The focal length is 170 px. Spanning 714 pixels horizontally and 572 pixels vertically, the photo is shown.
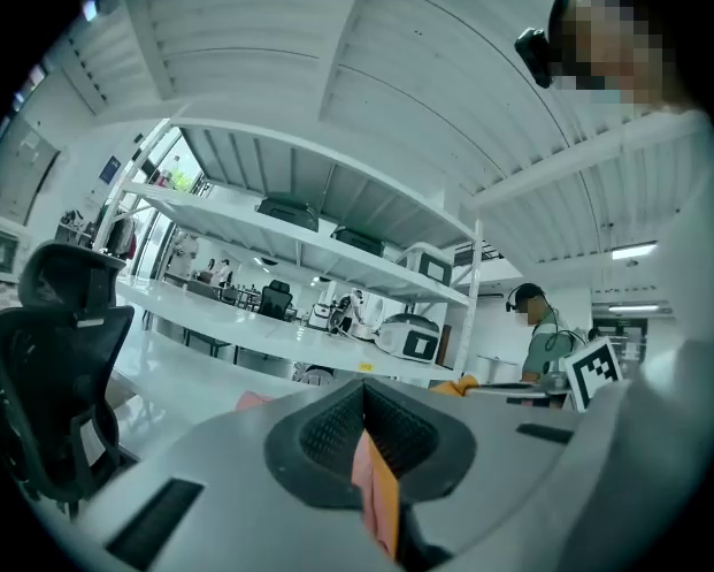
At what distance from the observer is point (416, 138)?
4.287 feet

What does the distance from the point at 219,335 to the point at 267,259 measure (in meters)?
0.74

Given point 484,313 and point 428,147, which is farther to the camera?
point 484,313

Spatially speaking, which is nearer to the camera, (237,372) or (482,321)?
(237,372)

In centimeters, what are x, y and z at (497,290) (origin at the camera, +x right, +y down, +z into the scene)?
(343.1, 10.0, 356.0)

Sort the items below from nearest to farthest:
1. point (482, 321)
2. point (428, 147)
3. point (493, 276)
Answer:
point (428, 147), point (493, 276), point (482, 321)

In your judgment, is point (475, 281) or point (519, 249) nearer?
point (475, 281)

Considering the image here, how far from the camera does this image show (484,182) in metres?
1.46

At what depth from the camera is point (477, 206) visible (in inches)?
62.58

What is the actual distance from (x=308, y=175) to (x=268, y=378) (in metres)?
1.27

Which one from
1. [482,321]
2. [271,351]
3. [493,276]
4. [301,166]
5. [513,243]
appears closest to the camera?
[271,351]

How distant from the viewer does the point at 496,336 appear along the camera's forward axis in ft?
10.84

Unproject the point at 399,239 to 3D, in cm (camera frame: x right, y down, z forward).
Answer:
(33.4, -36.3, 131.9)

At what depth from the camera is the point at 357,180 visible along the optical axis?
0.83 m

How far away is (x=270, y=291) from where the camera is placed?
8.433 feet

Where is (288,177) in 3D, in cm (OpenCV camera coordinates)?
(-41.6, -65.3, 91.2)

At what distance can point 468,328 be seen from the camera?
0.88 m

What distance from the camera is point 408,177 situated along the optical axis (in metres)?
1.50

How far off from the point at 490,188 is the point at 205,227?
2.52 metres

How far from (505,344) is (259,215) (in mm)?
4687

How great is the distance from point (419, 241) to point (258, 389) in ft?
4.74

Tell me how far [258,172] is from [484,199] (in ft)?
6.86

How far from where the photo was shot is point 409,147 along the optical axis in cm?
142.7
